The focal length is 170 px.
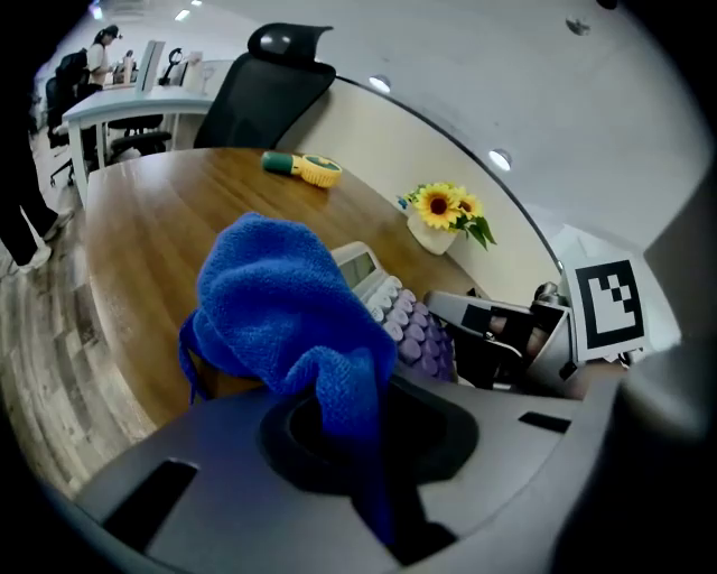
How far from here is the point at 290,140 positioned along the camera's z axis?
0.51m

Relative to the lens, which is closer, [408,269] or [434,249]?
[408,269]

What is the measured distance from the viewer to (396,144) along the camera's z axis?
1.365 feet

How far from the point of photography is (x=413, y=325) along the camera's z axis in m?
0.13

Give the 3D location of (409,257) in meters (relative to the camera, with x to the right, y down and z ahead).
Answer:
(0.090, -0.050, 0.309)

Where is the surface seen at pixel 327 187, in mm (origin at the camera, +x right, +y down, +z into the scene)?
(-69, -196, 313)

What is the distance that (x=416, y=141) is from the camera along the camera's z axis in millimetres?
394

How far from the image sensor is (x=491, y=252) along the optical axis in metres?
0.46

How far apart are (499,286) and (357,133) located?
694 mm

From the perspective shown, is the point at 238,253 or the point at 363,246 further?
the point at 363,246

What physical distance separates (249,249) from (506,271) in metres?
0.66

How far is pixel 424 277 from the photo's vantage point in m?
0.29

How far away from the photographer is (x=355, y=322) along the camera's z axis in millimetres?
85

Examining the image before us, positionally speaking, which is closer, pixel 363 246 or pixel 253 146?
pixel 363 246

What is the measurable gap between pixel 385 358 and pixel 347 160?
608mm

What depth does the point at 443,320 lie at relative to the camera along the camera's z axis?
0.15 m

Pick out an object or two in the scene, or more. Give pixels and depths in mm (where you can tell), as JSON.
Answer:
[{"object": "cloth", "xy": [286, 314]}, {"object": "calculator", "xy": [388, 309], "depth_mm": 127}]

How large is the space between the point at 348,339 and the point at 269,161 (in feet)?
0.98
